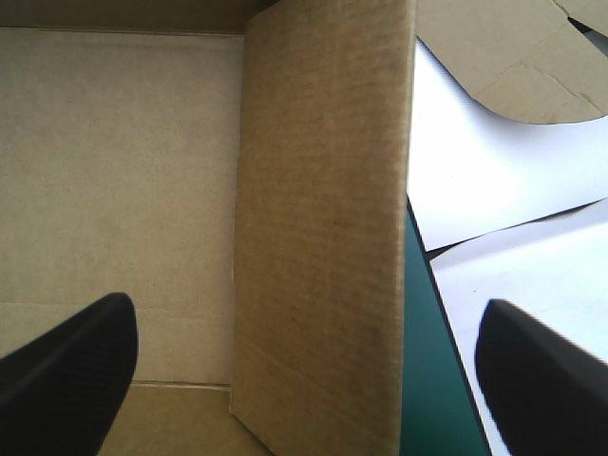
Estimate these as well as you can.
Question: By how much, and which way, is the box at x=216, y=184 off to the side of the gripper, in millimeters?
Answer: Something like 49 millimeters left.

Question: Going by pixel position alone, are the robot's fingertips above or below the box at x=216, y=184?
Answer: The robot's fingertips appear below the box at x=216, y=184 in the image.

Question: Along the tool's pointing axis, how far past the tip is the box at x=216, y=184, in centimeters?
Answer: It's 13.8 centimeters.

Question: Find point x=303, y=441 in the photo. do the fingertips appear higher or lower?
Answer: In the photo, the fingertips appear higher than point x=303, y=441.

